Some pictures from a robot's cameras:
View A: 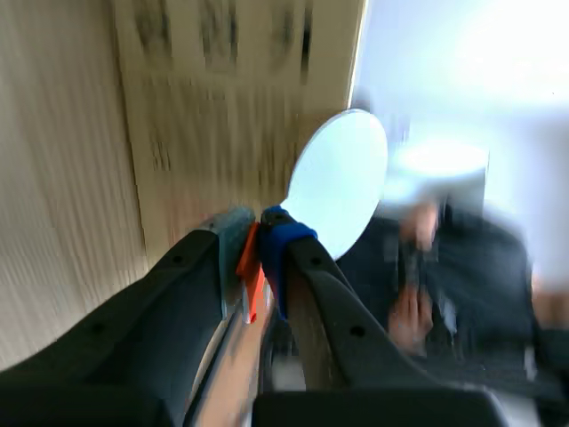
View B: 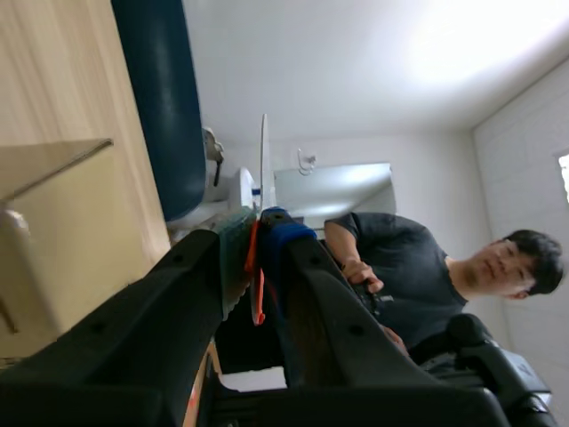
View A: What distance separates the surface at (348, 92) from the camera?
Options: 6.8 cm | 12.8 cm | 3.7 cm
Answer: 12.8 cm
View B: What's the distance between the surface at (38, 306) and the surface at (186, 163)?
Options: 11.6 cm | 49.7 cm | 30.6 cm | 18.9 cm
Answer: 49.7 cm
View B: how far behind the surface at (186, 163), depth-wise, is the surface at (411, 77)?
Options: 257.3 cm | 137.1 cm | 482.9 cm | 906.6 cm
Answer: 137.1 cm
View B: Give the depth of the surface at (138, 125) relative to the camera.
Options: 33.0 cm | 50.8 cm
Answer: 50.8 cm
